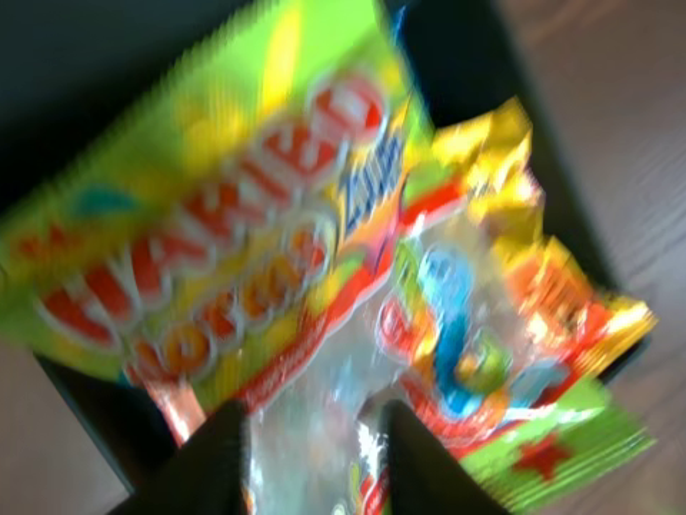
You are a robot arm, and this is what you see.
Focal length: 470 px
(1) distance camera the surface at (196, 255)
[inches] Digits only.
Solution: 5.0
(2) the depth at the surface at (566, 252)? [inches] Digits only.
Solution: 7.9
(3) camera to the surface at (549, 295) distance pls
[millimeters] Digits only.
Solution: 193
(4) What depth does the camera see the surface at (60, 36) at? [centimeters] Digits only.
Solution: 11.8
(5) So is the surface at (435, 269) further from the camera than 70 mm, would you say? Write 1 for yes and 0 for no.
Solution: 1
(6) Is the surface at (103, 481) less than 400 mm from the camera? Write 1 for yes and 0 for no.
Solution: 1
